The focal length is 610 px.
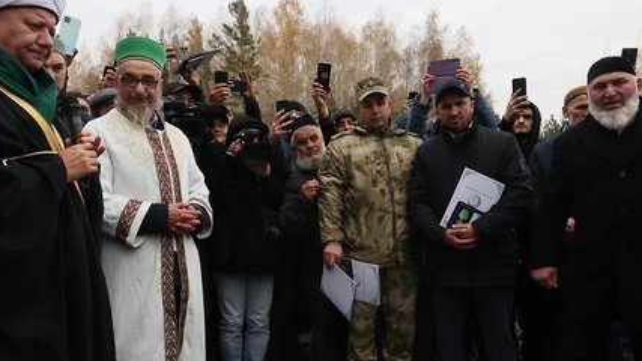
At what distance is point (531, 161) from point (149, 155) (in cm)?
284

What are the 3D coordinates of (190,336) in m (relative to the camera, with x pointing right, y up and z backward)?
(-0.65, -0.77, -3.02)

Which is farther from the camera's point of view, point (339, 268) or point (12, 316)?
point (339, 268)

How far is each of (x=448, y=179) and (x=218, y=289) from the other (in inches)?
67.3

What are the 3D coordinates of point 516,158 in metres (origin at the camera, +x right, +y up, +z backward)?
(1.24, 0.14, -3.96)

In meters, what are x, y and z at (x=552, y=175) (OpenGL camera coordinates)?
(1.25, 0.03, -3.37)

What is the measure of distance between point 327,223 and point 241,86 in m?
1.40

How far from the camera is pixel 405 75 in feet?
154

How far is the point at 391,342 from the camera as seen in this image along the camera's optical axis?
13.6 feet

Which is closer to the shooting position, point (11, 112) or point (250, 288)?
point (11, 112)

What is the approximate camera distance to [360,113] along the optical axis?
430cm

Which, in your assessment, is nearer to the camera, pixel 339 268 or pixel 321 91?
pixel 339 268

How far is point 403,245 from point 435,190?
435mm

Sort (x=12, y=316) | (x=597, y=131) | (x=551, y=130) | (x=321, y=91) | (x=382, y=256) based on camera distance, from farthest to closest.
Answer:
(x=551, y=130)
(x=321, y=91)
(x=382, y=256)
(x=597, y=131)
(x=12, y=316)

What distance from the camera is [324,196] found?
4174 mm

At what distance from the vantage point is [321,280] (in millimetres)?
4434

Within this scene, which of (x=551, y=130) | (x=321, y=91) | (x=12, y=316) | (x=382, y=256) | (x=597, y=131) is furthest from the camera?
(x=551, y=130)

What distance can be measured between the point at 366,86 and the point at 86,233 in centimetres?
256

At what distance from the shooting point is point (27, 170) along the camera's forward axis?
1.93m

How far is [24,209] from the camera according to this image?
186cm

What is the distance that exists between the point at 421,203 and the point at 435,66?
953 mm

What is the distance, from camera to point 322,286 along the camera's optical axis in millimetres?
4207

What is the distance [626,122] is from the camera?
2.97m
